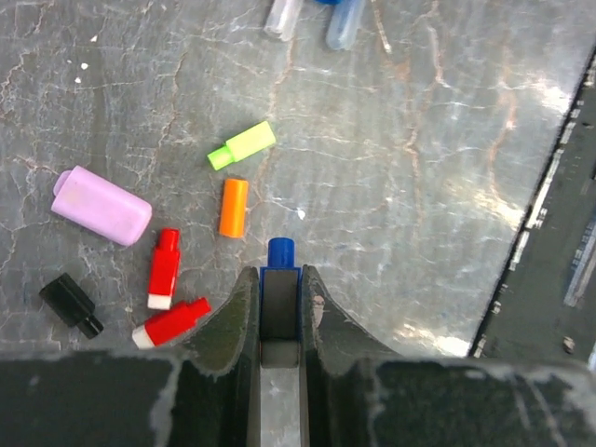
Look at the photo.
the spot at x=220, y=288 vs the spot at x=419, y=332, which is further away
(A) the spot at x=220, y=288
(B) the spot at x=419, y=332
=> (B)
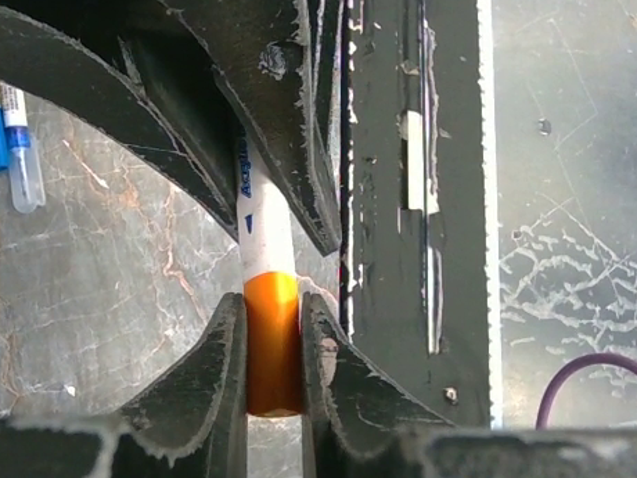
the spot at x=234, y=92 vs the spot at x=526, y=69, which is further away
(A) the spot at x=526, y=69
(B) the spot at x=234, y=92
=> (A)
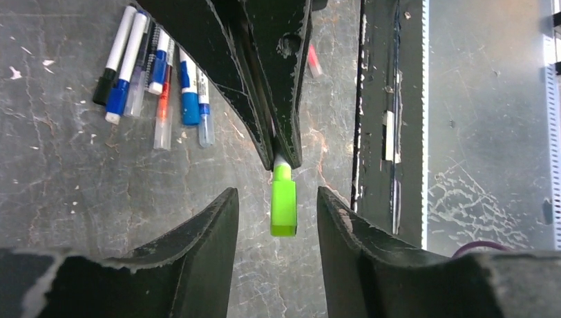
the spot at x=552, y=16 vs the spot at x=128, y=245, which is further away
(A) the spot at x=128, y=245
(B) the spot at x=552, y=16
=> (B)
